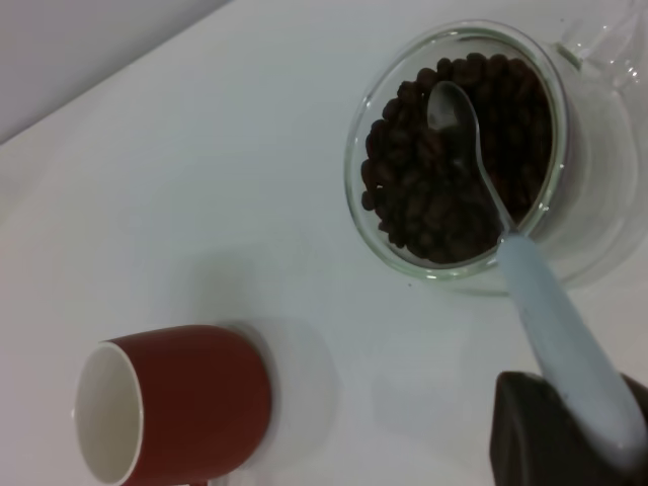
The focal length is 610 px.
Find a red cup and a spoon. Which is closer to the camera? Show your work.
Red cup: pixel (172, 405), depth ≈ 32.1 cm
Spoon: pixel (594, 394), depth ≈ 10.7 cm
Comparison: 10.7 < 32.1
Closer to the camera: spoon
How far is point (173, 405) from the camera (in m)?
0.321
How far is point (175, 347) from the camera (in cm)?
34.4
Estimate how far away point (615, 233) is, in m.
0.246
